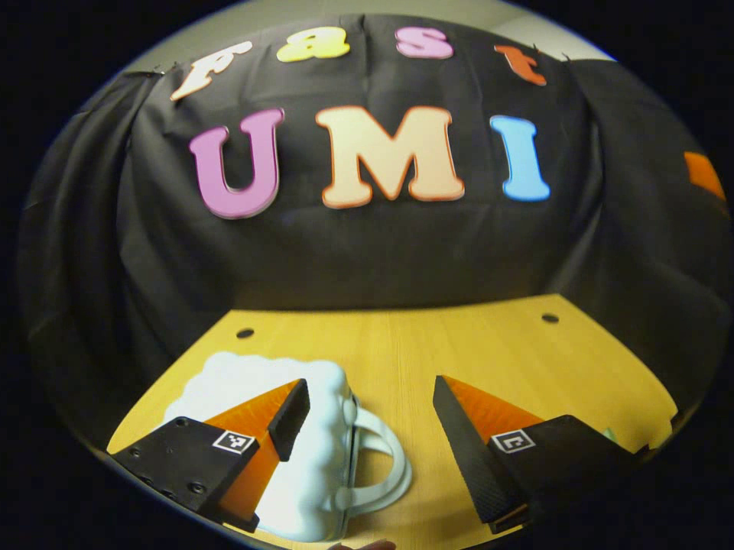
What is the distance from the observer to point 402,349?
0.545 meters

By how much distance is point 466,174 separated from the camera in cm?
54.1

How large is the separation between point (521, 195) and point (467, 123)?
267 mm

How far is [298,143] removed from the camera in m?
0.515

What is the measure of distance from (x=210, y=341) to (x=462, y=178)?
0.845 metres

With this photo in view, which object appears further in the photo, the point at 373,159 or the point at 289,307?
the point at 289,307

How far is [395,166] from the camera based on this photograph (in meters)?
0.544

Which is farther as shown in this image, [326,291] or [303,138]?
[326,291]

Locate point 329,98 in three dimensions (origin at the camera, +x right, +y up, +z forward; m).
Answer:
(-0.100, 0.508, 0.462)

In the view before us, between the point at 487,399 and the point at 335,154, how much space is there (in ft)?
1.982

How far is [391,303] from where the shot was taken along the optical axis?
71.8 cm

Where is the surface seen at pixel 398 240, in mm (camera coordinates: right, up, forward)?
(82, 103, 625)

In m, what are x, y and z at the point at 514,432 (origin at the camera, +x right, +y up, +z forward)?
(0.056, -0.069, 0.062)

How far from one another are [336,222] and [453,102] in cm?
48.8

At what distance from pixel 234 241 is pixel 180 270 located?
0.912 ft

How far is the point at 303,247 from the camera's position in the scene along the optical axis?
2.101ft

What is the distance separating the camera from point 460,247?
0.623m

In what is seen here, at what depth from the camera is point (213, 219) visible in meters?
0.591

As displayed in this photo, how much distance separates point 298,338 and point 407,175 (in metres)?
0.548

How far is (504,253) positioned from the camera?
2.059ft
